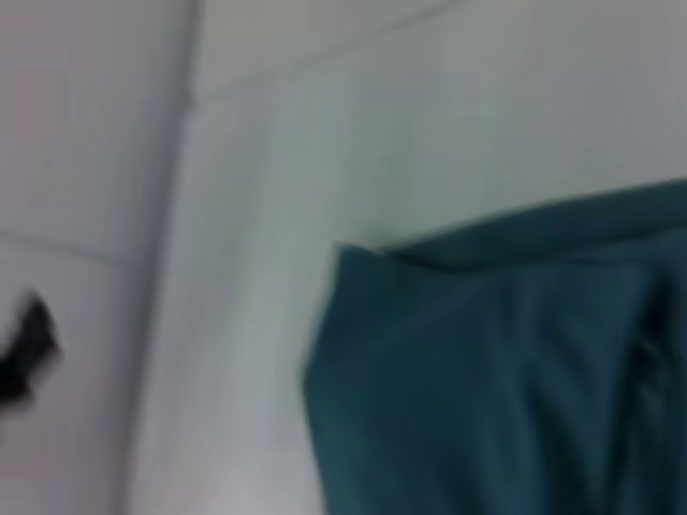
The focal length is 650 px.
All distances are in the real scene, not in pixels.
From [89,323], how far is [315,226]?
385mm

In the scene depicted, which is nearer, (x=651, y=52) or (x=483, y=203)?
(x=651, y=52)

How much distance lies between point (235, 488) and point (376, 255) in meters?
0.283

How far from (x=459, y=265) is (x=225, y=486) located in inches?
14.00

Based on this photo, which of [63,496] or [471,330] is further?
[63,496]

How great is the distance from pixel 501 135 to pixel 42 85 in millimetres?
569

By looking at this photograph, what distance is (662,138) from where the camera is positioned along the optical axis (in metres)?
0.342

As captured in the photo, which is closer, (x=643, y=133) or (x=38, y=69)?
(x=643, y=133)

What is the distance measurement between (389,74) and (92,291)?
19.01 inches

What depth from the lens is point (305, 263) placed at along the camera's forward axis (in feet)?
1.910

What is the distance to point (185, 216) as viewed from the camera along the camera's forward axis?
0.810 m

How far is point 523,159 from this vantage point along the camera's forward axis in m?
0.412

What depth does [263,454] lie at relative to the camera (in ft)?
1.925

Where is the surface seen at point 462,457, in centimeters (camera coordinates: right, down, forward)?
(6.7, 11.7, 38.9)

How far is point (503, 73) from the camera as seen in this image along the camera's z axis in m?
0.438

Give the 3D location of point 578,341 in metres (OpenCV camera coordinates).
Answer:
(0.120, 0.043, 0.342)

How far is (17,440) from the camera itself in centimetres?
76.2

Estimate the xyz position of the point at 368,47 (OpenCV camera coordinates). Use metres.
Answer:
(0.017, -0.184, 0.565)

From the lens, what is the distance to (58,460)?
78.8cm

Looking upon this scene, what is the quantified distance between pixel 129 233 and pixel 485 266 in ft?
1.845

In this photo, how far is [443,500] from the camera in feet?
1.294

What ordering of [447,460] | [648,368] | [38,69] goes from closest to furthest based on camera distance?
1. [648,368]
2. [447,460]
3. [38,69]

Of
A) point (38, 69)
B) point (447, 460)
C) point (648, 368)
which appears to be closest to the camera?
point (648, 368)
